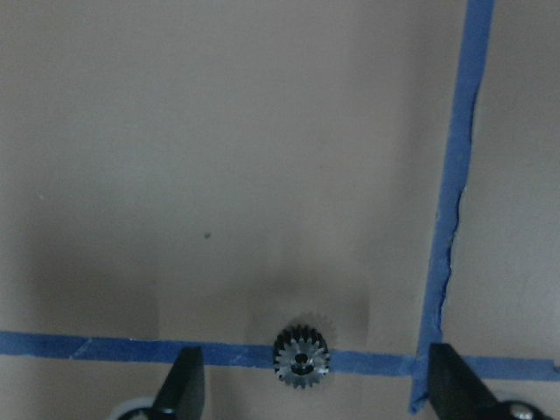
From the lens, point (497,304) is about 0.166 metres away.
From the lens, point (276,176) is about 0.155 metres away.
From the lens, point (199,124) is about 0.151 metres away.
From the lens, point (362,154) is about 0.154 metres away.
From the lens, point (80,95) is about 0.148 metres away.
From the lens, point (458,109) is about 0.153 metres away.
